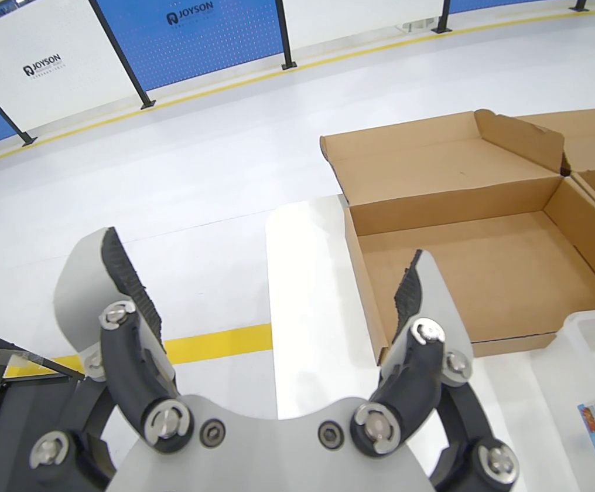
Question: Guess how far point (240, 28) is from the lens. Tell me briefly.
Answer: In this image, the depth of point (240, 28) is roughly 7.1 ft.

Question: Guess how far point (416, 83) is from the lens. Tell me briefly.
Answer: In this image, the depth of point (416, 83) is roughly 6.4 ft.

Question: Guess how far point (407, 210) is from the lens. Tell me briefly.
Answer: In this image, the depth of point (407, 210) is roughly 1.5 ft.

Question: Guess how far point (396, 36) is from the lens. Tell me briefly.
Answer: In this image, the depth of point (396, 36) is roughly 8.2 ft.

